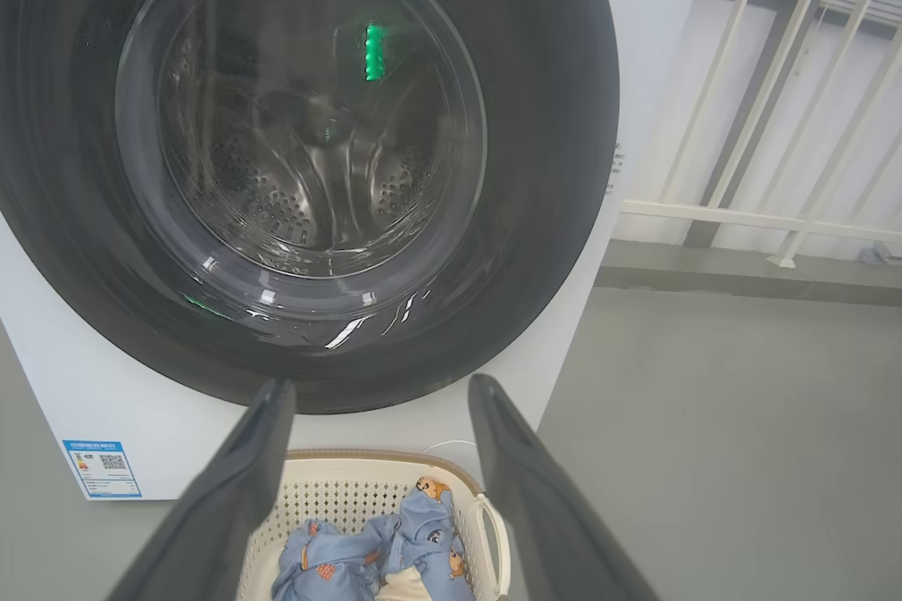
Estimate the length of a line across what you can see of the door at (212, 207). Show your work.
Actual size ≈ 47.4 cm
Edges: (0, 207), (598, 207)
Apparent size = 598 − 0 = 598 px
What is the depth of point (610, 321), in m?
1.139
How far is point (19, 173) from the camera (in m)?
0.322
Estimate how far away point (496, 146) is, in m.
0.358
